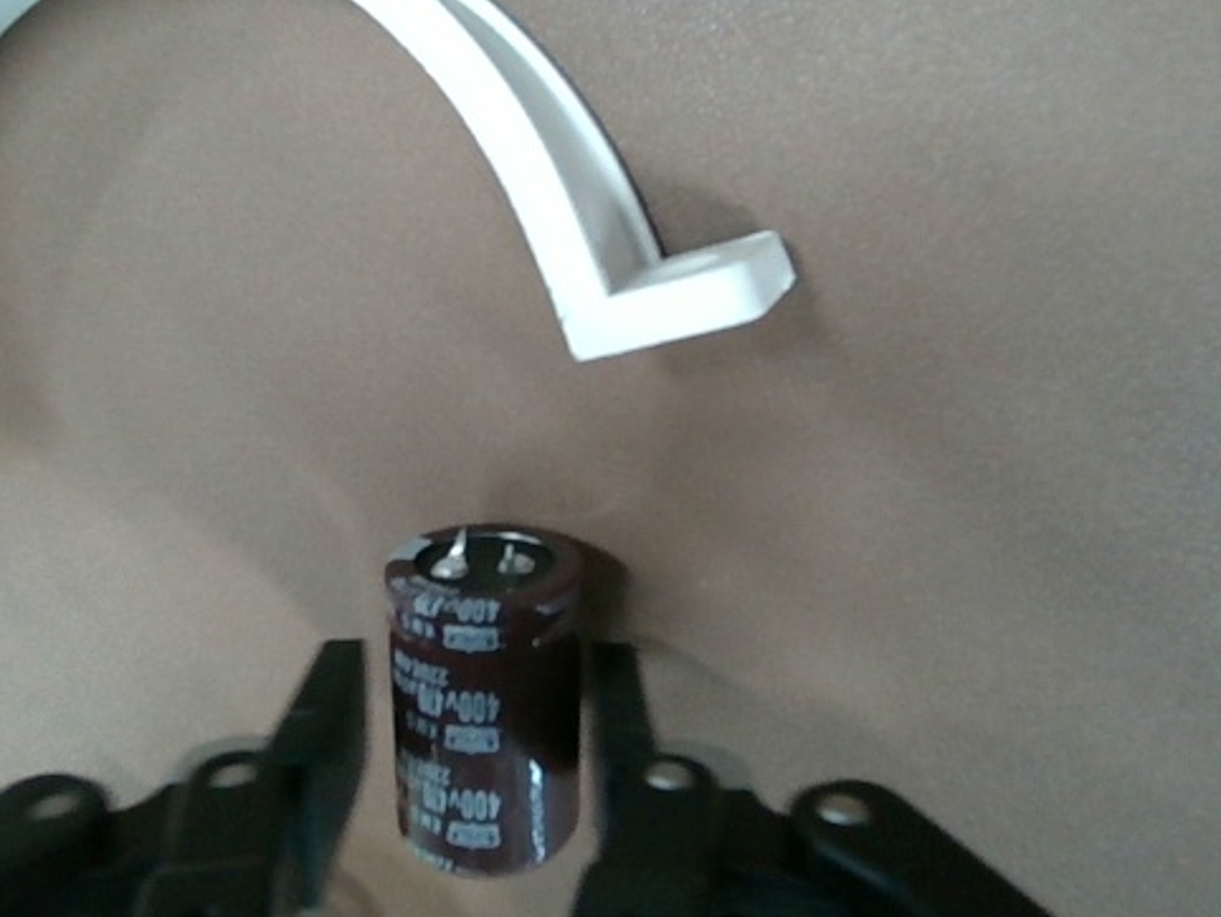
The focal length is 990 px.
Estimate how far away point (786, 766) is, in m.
0.16
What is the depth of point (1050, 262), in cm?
13.0
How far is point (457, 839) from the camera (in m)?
0.14
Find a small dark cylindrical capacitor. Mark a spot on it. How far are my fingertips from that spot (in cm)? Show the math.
Where the fingertips would meet: pixel (473, 731), depth ≈ 16.4 cm
Small dark cylindrical capacitor: pixel (480, 596), depth ≈ 13.4 cm
Ahead = object depth − fingertip depth = 13.4 − 16.4 = -3.0 cm
Right of the fingertips ≈ 0.3 cm
Down from the fingertips ≈ -3.0 cm
Total distance = √(ahead² + right² + down²) = √((-3.0)² + 0.3² + (-3.0)²) = 4.3 cm
